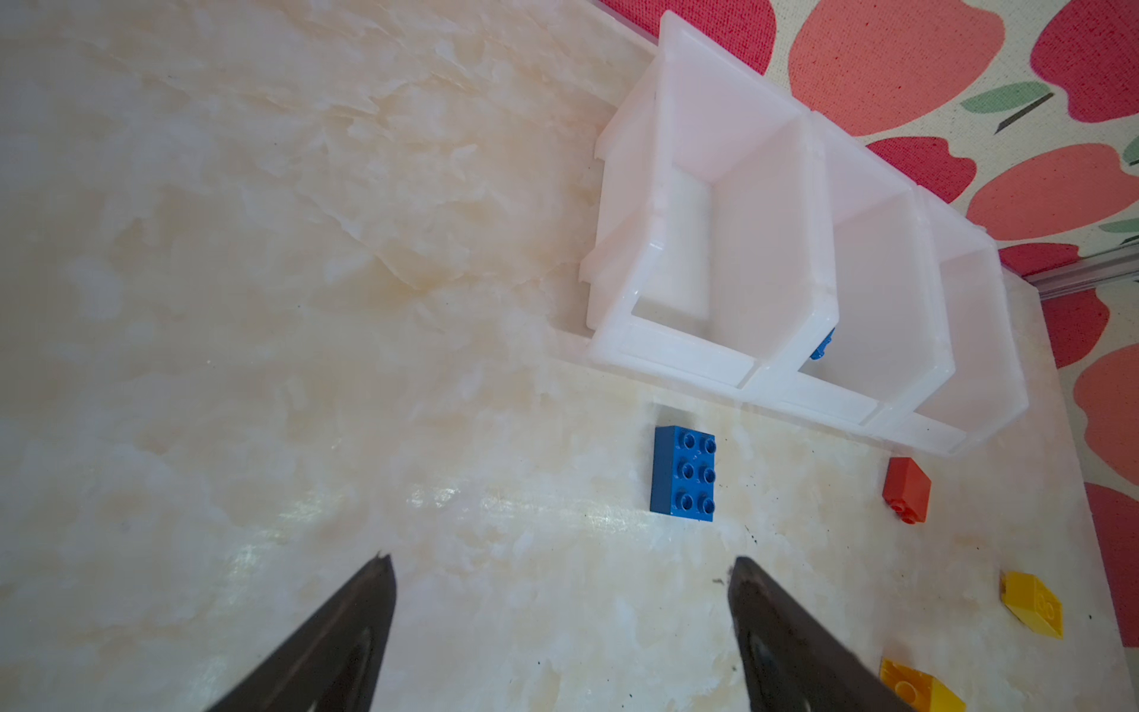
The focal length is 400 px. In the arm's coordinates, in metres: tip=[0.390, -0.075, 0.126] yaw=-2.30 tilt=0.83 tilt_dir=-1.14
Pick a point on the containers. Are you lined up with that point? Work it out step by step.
Containers: pixel (671, 354)
Going straight down, the gripper lands at: (463, 523)
Error right in the image: about 0.103 m
Error up in the image: about 0.081 m
Image right, in the arm's axes = (cos(yaw), sin(yaw)) = (cos(-2.30), sin(-2.30)) = (-0.666, -0.746)
Image up, in the arm's axes = (-sin(yaw), cos(yaw)) = (0.746, -0.666)
Move = error right * image right + error up * image up = 0.103 * (-0.666, -0.746) + 0.081 * (0.746, -0.666) = (-0.008, -0.131) m
Goal = tip + move = (0.390, -0.075) + (-0.008, -0.131) = (0.382, -0.206) m
Distance to move = sqrt((-0.008)^2 + (-0.131)^2) = 0.131 m
Lined up (within 0.02 m)? 0.131 >= 0.02, so no
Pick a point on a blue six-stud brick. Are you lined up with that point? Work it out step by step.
Blue six-stud brick: pixel (683, 472)
Going straight down, the gripper lands at: (463, 523)
Error right in the image: about 0.119 m
Error up in the image: about 0.021 m
Image right, in the arm's axes = (cos(yaw), sin(yaw)) = (cos(-2.30), sin(-2.30)) = (-0.666, -0.746)
Image up, in the arm's axes = (-sin(yaw), cos(yaw)) = (0.746, -0.666)
Move = error right * image right + error up * image up = 0.119 * (-0.666, -0.746) + 0.021 * (0.746, -0.666) = (-0.064, -0.103) m
Goal = tip + move = (0.390, -0.075) + (-0.064, -0.103) = (0.326, -0.178) m
Distance to move = sqrt((-0.064)^2 + (-0.103)^2) = 0.121 m
Lined up (within 0.02 m)? 0.121 >= 0.02, so no
